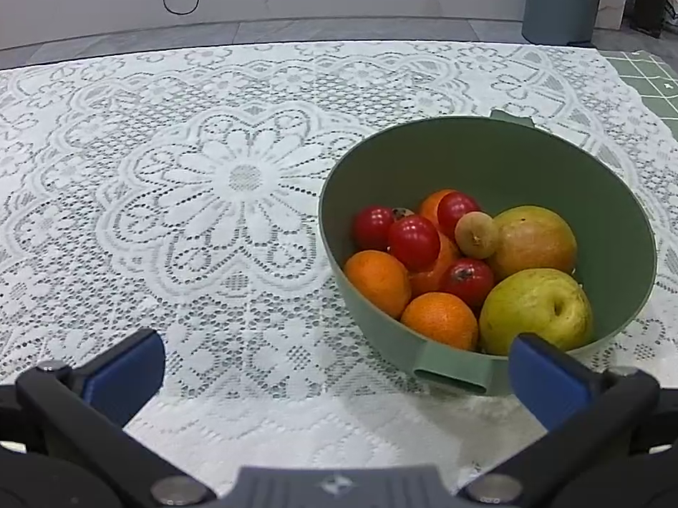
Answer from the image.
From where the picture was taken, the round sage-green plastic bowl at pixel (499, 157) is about three hundred sixty-nine millimetres away.
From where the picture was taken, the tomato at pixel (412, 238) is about three hundred ten millimetres away.
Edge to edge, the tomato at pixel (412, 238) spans thirty-two millimetres.
